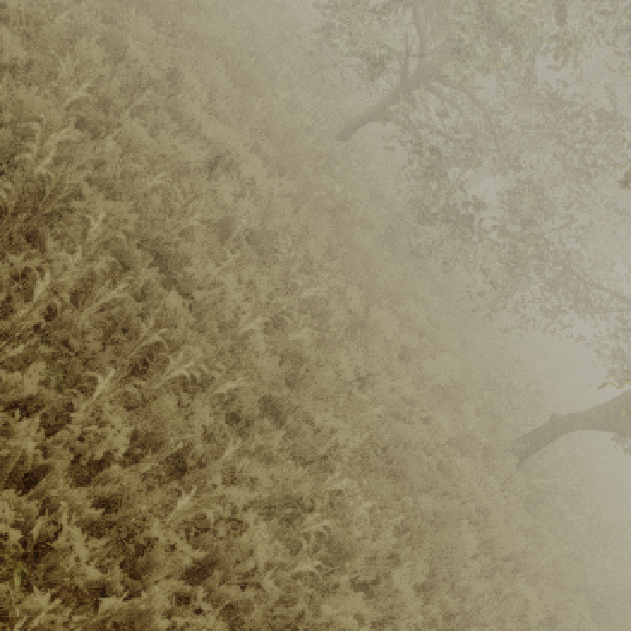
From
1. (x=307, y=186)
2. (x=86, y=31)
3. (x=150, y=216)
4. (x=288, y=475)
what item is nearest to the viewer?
(x=288, y=475)

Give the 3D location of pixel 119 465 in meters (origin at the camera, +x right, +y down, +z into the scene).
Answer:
(-1.58, 1.27, 4.67)

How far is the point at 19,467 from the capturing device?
403 centimetres

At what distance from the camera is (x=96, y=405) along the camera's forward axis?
4.59 metres

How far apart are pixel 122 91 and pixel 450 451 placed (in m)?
6.68

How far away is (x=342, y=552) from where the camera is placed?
551 centimetres

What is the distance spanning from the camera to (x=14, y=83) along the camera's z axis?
5.97m

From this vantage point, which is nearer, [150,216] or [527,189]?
[150,216]

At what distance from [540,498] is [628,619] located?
325cm

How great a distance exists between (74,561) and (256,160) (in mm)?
7025

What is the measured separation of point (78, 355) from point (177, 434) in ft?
3.73

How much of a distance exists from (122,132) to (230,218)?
5.16 feet

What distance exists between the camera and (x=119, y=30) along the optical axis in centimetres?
922

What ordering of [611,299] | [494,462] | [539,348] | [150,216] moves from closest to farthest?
[150,216] → [494,462] → [611,299] → [539,348]

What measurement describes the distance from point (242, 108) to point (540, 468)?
29.2 feet

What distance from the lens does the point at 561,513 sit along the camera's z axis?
417 inches

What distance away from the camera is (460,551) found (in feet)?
22.7

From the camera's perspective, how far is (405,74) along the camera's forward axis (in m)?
12.1

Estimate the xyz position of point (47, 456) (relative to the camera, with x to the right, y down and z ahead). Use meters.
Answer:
(-1.89, 1.05, 4.17)

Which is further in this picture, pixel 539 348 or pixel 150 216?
pixel 539 348

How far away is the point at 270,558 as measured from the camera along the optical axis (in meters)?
4.49

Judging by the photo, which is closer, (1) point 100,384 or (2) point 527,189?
(1) point 100,384

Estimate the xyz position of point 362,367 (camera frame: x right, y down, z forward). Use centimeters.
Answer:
(72, 80, 795)
